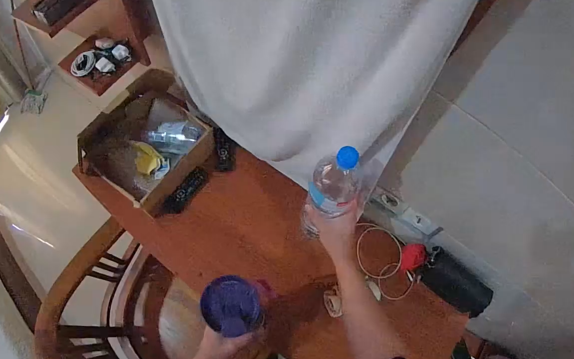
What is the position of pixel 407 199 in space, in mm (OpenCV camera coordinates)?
(258, 40, 623)

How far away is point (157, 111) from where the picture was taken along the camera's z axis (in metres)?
0.772

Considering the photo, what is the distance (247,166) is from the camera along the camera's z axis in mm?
786

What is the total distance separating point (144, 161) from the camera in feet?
2.509

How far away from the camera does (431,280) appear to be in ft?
2.122

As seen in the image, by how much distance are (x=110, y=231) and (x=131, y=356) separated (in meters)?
0.448

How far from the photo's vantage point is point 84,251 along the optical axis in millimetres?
652

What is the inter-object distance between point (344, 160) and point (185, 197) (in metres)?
0.471

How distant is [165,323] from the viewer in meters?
0.913

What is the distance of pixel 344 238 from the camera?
54.8 centimetres

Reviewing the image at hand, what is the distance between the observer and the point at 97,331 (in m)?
0.737

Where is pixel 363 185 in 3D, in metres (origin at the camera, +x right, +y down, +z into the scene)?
(0.146, 0.011, 0.575)

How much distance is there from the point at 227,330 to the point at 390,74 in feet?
1.234

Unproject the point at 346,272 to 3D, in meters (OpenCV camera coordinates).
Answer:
(0.108, 0.167, 0.529)

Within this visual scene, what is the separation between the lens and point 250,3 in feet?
1.266
